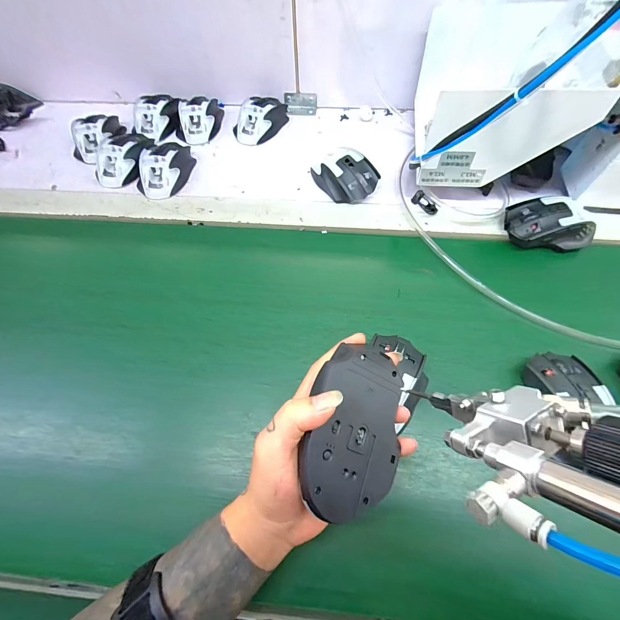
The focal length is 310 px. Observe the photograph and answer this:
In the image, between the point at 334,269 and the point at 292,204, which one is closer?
the point at 334,269

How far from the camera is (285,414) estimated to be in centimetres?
19.4

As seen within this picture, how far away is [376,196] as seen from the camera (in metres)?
0.465

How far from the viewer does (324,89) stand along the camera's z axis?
55.9cm

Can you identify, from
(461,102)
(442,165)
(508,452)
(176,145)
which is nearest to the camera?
(508,452)

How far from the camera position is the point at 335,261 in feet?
1.379

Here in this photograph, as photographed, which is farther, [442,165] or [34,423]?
[442,165]

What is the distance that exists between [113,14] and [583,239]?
75.1 centimetres

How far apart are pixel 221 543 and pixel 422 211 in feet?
1.458

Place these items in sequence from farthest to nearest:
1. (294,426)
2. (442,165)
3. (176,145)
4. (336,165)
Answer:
(176,145) > (336,165) > (442,165) > (294,426)

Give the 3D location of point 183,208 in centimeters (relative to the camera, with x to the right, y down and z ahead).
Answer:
(-18.7, -15.1, 46.5)

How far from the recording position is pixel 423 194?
1.449 feet

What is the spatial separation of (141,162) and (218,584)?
1.699 feet

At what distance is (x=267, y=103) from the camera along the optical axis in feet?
1.762

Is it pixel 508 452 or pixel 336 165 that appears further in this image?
pixel 336 165

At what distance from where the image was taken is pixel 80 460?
0.318m

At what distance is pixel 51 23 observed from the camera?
0.509 meters

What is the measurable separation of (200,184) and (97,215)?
0.158 m

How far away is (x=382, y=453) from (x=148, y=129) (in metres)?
0.620

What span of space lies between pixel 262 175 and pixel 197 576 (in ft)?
1.580

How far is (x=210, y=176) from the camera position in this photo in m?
0.493

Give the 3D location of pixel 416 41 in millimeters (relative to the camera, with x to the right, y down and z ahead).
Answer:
(164, -414, 485)

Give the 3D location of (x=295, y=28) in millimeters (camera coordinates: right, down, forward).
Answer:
(-23, -433, 483)
